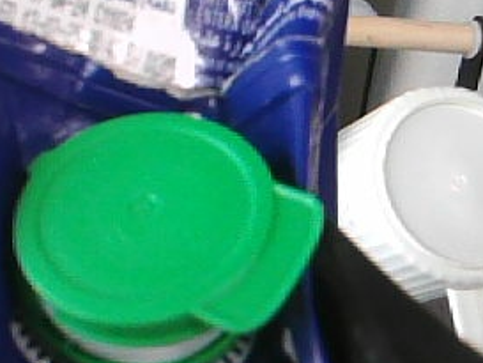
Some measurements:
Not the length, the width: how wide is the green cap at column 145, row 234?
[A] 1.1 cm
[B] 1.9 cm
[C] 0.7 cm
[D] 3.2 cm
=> [D]
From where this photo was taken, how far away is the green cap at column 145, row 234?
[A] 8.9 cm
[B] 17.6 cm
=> [A]
